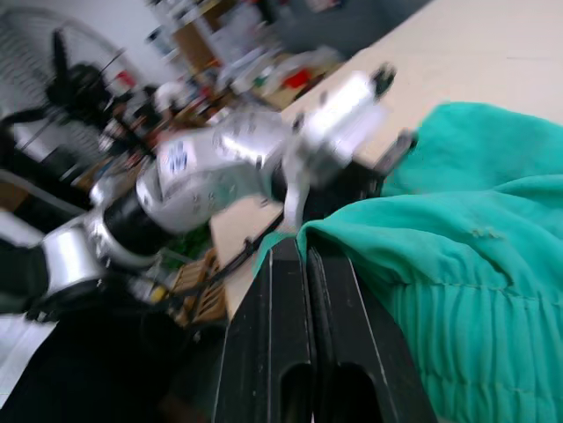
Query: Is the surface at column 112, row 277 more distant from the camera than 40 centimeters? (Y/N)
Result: N
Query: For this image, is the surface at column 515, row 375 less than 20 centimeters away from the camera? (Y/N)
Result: Y
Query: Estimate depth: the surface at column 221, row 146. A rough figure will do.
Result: Approx. 24 centimeters
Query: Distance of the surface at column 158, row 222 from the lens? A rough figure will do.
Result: Approx. 25 centimeters
